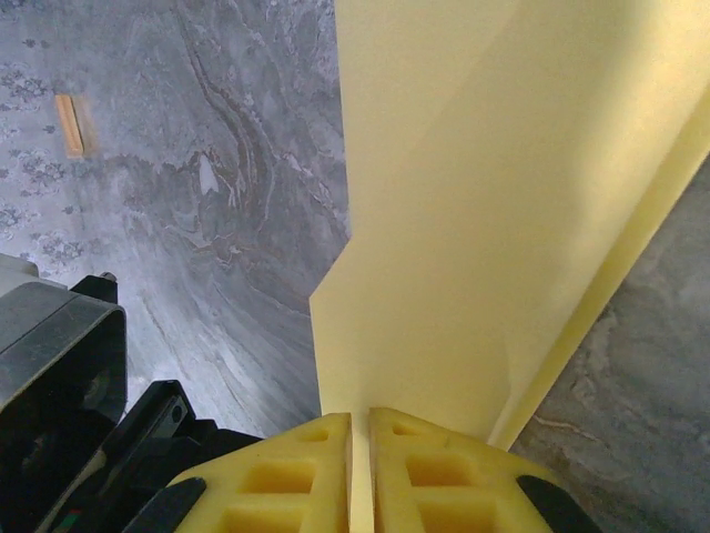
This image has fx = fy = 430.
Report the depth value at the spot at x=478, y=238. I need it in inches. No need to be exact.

roughly 3 inches

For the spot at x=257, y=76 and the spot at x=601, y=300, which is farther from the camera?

the spot at x=257, y=76

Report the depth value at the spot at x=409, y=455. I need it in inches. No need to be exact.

roughly 3 inches

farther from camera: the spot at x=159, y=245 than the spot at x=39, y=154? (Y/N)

N

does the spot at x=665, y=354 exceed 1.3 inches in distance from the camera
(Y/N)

Y

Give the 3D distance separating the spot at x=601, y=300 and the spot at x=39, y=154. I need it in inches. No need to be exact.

roughly 29 inches

